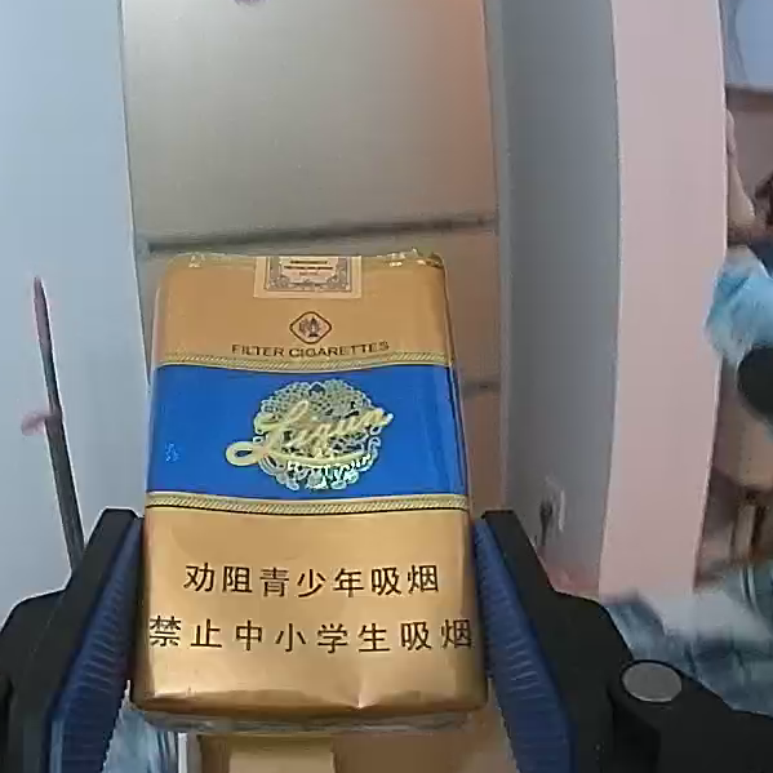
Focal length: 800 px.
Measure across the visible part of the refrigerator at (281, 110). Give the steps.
True size: about 51.5 cm
Opposite edges: (126, 119), (490, 100)
Size in the image = sqrt((490 - 126)^2 + (119 - 100)^2) = 364 px
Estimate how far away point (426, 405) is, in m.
0.127
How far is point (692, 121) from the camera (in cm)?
123.9
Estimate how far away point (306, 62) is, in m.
1.049
